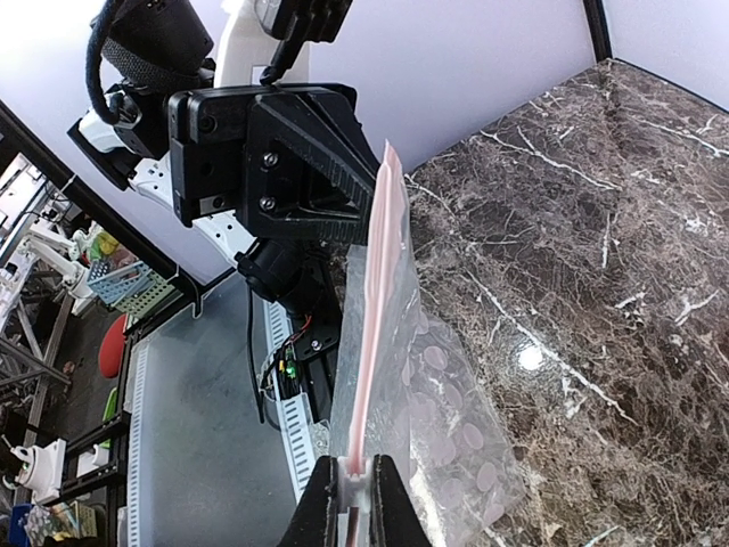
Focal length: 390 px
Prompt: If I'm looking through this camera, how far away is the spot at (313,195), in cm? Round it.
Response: About 18 cm.

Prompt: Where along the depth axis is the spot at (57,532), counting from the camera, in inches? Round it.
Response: That's 30 in.

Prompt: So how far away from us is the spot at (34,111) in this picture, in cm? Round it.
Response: Estimated at 46 cm.

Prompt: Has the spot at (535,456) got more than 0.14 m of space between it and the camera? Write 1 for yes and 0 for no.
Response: 1

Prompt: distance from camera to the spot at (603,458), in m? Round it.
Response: That's 0.28 m.

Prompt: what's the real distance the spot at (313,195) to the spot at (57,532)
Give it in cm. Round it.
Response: Around 136 cm, point to point.

